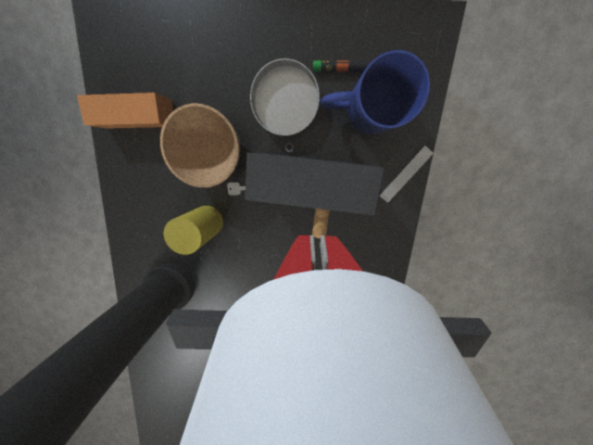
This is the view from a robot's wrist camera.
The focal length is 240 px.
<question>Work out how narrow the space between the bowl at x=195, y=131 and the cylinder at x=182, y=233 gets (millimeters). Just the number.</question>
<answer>40</answer>
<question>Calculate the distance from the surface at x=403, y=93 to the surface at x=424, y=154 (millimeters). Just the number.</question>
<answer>91</answer>
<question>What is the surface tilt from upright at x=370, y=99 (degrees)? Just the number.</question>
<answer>90</answer>
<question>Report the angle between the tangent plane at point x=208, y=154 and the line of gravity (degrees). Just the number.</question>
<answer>89</answer>
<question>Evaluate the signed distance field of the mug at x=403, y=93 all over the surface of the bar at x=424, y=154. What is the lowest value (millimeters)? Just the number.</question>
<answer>56</answer>
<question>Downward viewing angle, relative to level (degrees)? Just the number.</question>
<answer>74</answer>
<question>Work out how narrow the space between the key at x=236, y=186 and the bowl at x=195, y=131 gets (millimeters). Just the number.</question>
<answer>23</answer>
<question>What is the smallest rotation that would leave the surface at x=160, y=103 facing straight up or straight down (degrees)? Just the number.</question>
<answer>89</answer>
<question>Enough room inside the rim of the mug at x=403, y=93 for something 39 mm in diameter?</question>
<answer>yep</answer>
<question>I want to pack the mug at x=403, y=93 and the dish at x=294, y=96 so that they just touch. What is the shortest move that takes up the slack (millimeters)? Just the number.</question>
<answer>10</answer>
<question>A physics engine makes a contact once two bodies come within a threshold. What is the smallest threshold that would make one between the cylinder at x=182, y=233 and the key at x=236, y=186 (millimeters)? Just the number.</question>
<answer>36</answer>
